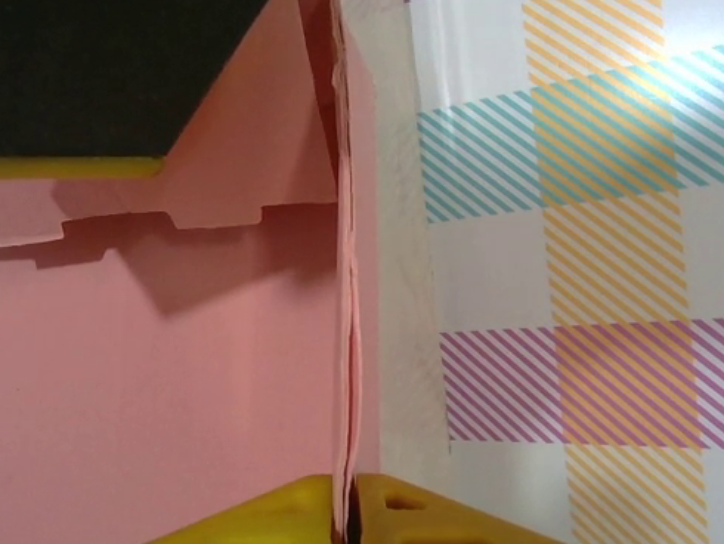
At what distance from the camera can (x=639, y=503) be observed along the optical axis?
41.0 centimetres

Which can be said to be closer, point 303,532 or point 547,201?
point 303,532

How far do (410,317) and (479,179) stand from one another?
0.128 meters

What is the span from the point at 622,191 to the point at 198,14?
15.65 inches

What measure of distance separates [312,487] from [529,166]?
1.266ft

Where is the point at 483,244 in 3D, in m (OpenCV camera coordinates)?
(0.092, -0.020, 0.447)

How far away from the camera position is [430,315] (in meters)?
0.422

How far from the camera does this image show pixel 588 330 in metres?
0.420

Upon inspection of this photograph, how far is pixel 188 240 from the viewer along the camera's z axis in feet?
0.503

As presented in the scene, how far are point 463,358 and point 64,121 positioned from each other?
16.28 inches

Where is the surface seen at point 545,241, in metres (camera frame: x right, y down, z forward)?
(0.134, -0.022, 0.429)

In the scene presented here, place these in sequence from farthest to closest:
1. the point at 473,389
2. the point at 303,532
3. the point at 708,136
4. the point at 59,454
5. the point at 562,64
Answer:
the point at 473,389, the point at 562,64, the point at 708,136, the point at 59,454, the point at 303,532

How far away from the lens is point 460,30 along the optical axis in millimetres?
445

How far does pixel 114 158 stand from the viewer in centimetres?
7.7

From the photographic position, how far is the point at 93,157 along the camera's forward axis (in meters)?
0.075

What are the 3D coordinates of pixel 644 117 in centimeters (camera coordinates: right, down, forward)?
(19.0, -10.4, 40.0)

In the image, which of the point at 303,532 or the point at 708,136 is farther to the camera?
the point at 708,136

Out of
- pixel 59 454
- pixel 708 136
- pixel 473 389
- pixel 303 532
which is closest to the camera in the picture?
pixel 303 532

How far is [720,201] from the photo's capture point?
384 millimetres

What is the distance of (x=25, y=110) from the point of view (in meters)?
0.067

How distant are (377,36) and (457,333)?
0.738 ft

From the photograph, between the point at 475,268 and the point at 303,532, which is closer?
the point at 303,532

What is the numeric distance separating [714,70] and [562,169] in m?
0.108
